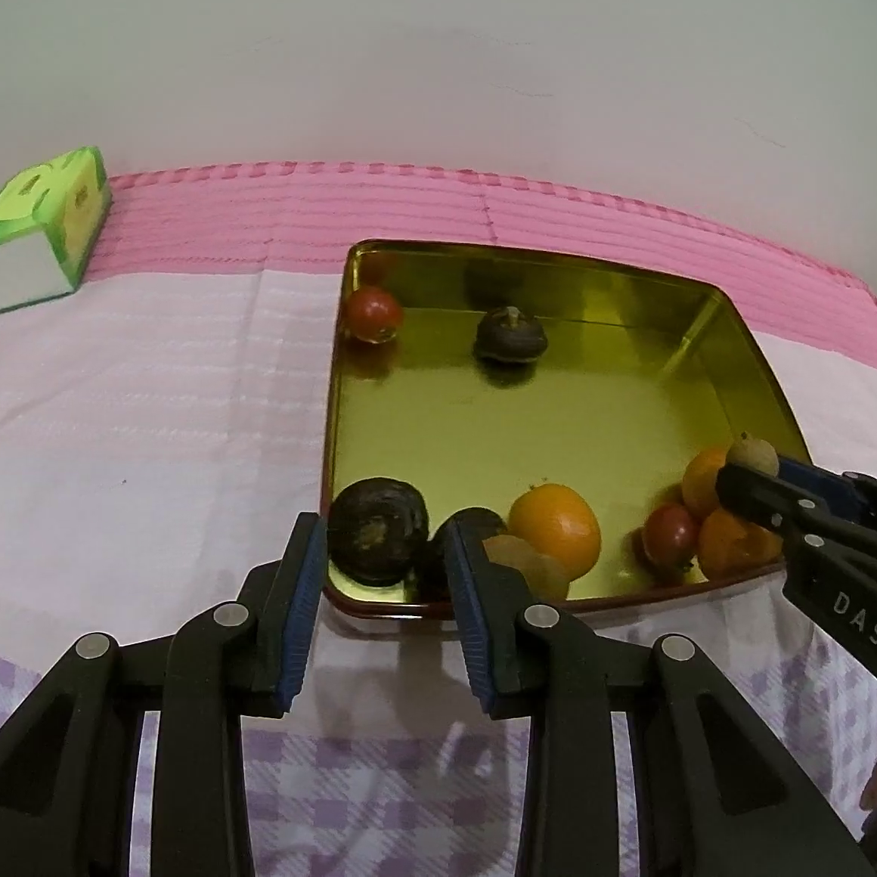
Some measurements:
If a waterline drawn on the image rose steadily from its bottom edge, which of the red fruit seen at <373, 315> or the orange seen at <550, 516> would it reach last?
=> the red fruit
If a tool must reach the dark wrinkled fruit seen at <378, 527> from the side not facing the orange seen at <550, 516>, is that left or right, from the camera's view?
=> left
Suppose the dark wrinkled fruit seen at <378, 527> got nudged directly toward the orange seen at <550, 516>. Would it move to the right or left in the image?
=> right
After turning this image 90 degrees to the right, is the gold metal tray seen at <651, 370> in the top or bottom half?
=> bottom
